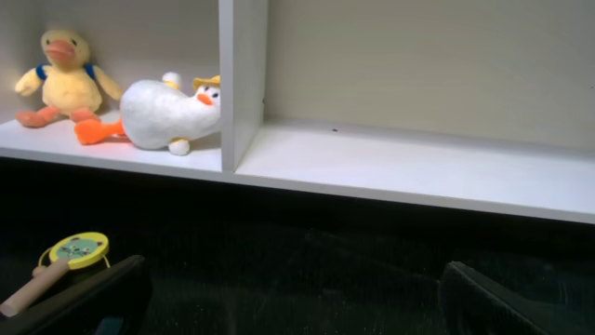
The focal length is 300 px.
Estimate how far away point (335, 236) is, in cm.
35.7
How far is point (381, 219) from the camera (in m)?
0.389
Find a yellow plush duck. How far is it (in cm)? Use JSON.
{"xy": [69, 75], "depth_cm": 38.1}
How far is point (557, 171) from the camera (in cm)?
39.4
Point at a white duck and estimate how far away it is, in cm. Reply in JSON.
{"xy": [168, 117], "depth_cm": 30.8}
